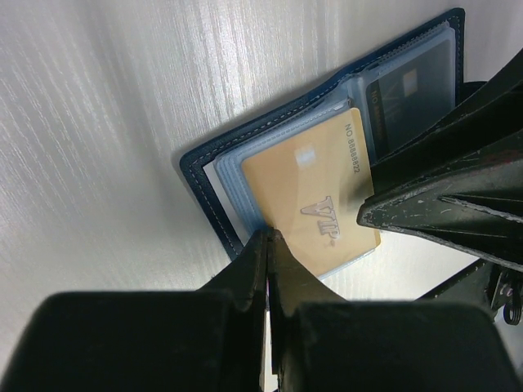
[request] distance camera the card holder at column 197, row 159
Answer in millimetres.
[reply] 123 millimetres
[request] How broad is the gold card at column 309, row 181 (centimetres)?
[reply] 5.3 centimetres
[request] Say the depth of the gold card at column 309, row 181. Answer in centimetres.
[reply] 14.0 centimetres
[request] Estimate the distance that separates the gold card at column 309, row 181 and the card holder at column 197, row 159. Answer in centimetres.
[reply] 4.9 centimetres
